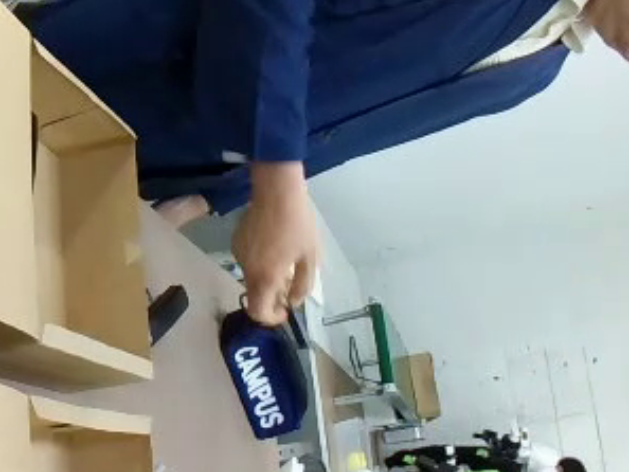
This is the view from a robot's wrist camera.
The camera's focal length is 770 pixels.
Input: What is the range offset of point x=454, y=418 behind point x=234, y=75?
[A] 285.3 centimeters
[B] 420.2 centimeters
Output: A
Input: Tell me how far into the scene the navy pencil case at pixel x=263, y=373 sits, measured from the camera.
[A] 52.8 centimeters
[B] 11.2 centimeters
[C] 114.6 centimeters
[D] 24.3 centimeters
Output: C
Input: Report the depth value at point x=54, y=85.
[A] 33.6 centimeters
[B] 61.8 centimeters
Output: B
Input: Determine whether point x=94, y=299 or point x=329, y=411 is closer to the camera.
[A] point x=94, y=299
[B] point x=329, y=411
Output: A
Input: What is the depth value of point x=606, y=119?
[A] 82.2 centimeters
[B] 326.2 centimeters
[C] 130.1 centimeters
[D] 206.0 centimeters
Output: B
